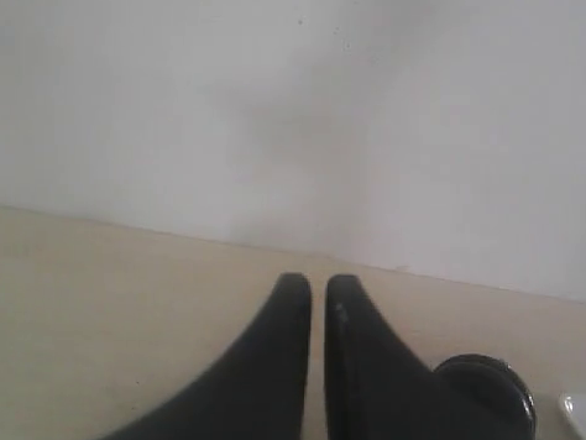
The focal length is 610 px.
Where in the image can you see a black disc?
(493, 389)

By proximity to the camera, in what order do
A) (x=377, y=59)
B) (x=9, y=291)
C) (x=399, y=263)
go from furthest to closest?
(x=399, y=263) > (x=377, y=59) > (x=9, y=291)

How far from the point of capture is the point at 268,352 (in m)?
0.092

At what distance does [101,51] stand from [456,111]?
1.350 ft

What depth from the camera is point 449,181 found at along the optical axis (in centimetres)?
77.1

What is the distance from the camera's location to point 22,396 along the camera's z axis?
474mm

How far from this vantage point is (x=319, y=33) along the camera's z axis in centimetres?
66.7

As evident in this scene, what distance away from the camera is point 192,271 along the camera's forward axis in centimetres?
68.8

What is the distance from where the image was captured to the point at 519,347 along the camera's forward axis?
72.1 cm

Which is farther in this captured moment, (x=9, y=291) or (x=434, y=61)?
(x=434, y=61)

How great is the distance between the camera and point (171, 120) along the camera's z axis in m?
0.694

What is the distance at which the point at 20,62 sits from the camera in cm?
64.6

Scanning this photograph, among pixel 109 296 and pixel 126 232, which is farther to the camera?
pixel 126 232

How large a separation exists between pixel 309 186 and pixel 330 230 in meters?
0.071

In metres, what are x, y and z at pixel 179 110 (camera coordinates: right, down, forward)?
(-0.128, -0.124, 0.690)

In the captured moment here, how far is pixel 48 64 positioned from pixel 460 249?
0.553 metres

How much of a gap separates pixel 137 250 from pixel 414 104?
14.29 inches

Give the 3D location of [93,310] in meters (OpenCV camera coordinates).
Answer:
(-0.183, 0.082, 0.582)
